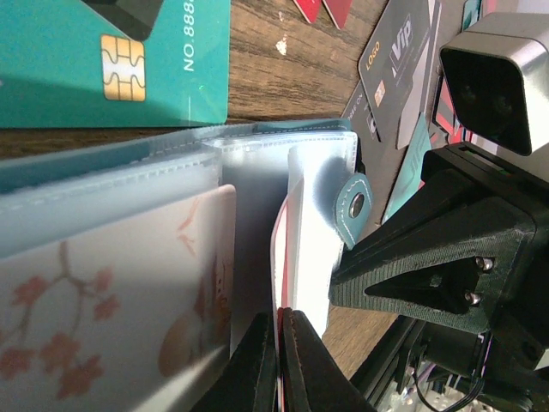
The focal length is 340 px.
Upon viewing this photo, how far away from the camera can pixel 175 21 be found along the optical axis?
0.069 meters

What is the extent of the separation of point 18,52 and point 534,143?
148 mm

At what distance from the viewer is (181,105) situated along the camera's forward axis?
2.94 inches

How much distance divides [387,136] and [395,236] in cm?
6.9

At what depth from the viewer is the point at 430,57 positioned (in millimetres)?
219

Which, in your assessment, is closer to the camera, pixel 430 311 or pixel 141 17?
pixel 141 17

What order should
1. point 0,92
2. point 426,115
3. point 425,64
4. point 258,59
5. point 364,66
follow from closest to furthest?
point 0,92 → point 258,59 → point 364,66 → point 425,64 → point 426,115

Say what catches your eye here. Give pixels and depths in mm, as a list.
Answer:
- teal card [111, 59]: 60 mm

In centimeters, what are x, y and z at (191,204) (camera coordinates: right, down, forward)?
(-1.8, -0.1, 7.1)

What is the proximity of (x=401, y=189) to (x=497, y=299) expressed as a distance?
0.103 m

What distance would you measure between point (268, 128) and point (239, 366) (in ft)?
0.218

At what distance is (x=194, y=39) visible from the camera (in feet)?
0.240

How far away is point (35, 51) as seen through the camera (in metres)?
0.051

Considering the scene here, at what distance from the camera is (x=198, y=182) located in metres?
0.072

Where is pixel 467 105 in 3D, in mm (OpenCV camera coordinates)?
(80, -44, 140)

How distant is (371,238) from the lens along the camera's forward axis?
148 mm

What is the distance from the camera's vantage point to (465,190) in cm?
14.8

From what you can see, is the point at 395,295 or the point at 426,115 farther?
the point at 426,115
